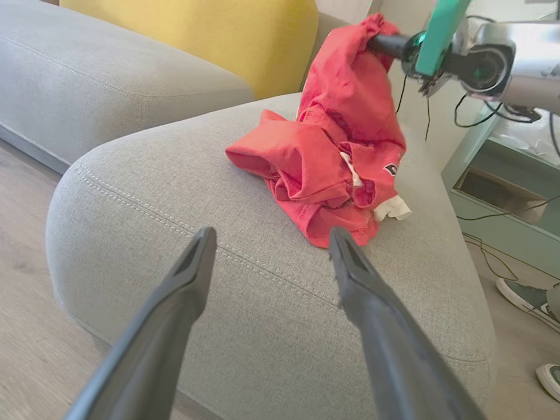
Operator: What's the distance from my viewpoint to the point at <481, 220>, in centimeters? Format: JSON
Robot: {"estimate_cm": 125.2}
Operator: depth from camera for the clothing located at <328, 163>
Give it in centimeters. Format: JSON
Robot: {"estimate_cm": 27.5}
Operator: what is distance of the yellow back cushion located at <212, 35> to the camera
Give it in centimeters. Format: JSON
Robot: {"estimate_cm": 96.2}
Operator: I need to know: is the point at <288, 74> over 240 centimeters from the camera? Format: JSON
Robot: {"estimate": false}
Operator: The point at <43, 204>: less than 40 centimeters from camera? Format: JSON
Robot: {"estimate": false}
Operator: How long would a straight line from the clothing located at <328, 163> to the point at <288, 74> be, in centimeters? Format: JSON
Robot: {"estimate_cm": 87.6}
